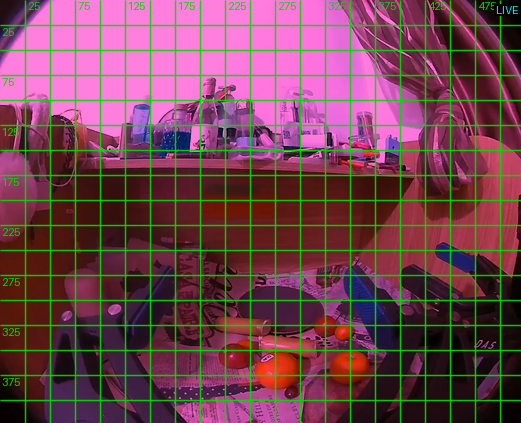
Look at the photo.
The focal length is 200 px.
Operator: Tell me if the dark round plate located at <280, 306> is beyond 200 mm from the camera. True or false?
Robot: True
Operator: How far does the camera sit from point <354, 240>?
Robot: I'd estimate 627 mm.
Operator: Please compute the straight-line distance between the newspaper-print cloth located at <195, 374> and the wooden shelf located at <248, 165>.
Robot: Around 353 mm.
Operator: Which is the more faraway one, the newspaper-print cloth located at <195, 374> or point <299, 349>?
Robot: Farther: point <299, 349>
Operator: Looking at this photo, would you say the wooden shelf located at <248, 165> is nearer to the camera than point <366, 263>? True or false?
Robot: True
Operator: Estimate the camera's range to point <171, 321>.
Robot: That's 357 mm.
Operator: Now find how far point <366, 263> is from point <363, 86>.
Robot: My estimate is 632 mm.
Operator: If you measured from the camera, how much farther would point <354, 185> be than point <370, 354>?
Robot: Around 340 mm, I think.
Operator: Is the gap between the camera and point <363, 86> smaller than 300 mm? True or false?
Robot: False
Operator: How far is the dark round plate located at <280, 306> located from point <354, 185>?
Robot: I get 428 mm.
